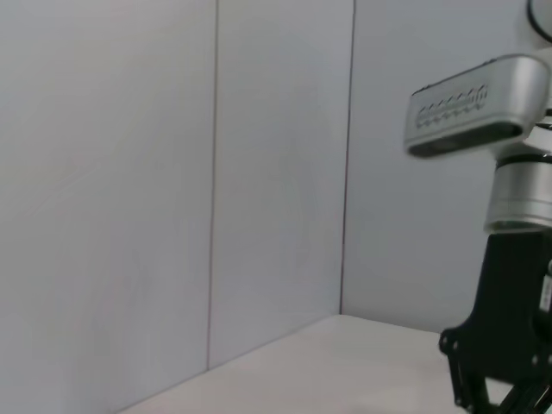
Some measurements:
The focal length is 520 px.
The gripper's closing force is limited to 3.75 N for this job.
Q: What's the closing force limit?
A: 3.75 N
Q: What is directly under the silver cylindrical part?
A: A black gripper part is under the silver cylindrical part.
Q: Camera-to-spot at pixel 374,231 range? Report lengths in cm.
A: 94.7
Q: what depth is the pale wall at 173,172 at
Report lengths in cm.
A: 58.3
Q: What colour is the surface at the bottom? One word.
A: White
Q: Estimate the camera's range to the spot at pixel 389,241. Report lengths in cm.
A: 93.6
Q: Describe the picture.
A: A silver and black robot arm end with a camera-like device attached is at the right, in front of plain pale panels and above a white surface.
